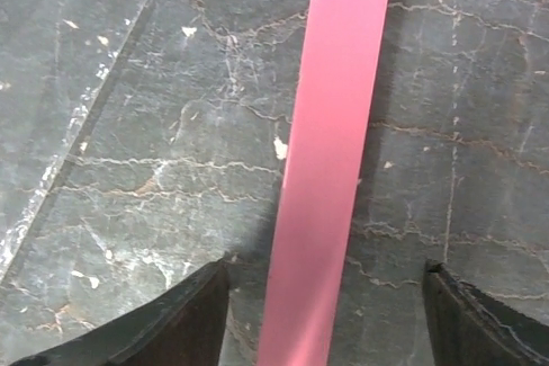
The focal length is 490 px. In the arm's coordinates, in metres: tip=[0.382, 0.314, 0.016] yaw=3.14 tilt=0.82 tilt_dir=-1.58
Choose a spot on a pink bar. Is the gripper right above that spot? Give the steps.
Pink bar: at (302, 336)
Spot straight below the gripper: (325, 270)
Error right in the image ≈ -0.007 m
Error up in the image ≈ -0.021 m
Image right, in the arm's axes = (cos(yaw), sin(yaw)) = (cos(3.14), sin(3.14)) = (-1.000, 0.002)
Image up, in the arm's axes = (-sin(yaw), cos(yaw)) = (-0.002, -1.000)
Move = error right × image right + error up × image up = -0.007 × (-1.000, 0.002) + (-0.021) × (-0.002, -1.000) = (0.007, 0.021) m
Target = tip + move = (0.382, 0.314) + (0.007, 0.021) = (0.389, 0.335) m
Length of the move = √(0.007² + 0.021²) = 0.022 m
Lined up (within 0.02 m)? 0.022 ≥ 0.02, so no
